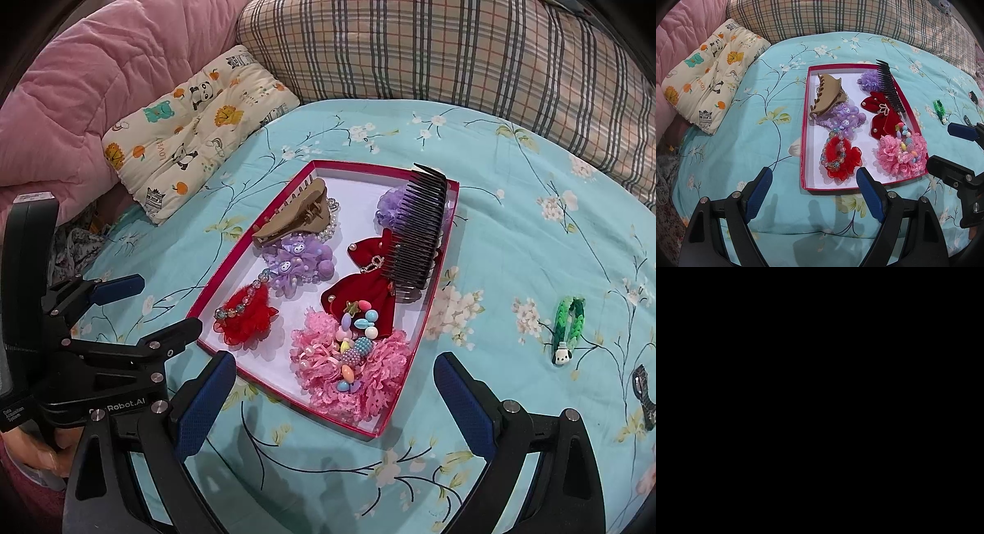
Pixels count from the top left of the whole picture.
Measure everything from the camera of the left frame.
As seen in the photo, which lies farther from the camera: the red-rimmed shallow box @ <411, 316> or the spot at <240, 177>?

The spot at <240, 177>.

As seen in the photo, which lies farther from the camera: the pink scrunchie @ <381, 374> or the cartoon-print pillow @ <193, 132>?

The cartoon-print pillow.

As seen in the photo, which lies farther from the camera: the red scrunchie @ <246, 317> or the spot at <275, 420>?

The red scrunchie @ <246, 317>.

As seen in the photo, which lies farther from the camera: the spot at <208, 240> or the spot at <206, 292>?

The spot at <208, 240>.

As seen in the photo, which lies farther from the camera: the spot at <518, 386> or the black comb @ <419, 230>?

The black comb @ <419, 230>.

